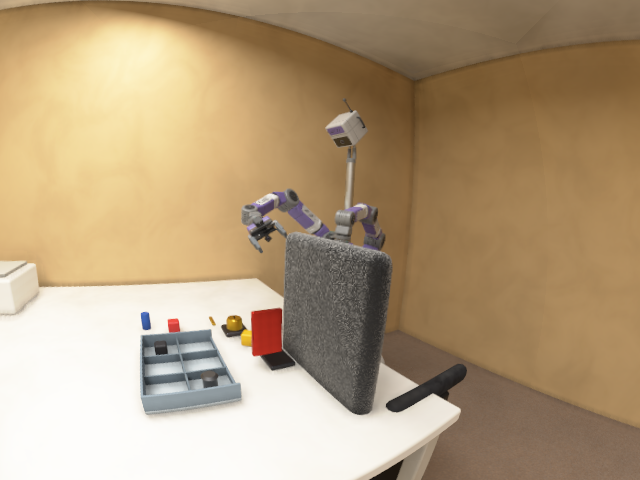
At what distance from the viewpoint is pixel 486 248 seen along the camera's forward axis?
6.983ft

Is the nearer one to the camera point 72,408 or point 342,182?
point 72,408

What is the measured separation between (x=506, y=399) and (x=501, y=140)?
2015 millimetres

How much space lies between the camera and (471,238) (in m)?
2.25

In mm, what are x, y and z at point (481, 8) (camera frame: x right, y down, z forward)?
(1066, -1529, 1270)

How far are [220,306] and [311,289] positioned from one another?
76.9 centimetres

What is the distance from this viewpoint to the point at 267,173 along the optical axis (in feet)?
6.53

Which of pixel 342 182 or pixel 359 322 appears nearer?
pixel 359 322

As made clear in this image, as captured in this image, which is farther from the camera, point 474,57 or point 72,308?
point 474,57

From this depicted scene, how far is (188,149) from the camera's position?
1.67 metres

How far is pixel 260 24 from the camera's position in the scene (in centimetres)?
175.6

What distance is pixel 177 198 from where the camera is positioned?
168.5cm

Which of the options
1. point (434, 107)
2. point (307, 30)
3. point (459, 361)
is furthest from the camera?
point (434, 107)

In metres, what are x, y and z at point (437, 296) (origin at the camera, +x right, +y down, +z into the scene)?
(1.113, 0.535, 2.561)

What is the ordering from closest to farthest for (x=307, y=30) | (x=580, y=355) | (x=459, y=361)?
(x=580, y=355), (x=307, y=30), (x=459, y=361)

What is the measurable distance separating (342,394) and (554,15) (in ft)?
7.96

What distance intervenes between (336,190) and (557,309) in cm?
198.2

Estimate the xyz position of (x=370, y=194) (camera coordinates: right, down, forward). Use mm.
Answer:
(446, -402, 2517)

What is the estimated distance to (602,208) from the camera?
1.28m

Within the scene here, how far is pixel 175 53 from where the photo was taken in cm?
149.4

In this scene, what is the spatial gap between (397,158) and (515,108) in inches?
47.91

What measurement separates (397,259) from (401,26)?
211.7cm

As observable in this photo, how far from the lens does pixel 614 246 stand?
3.975ft
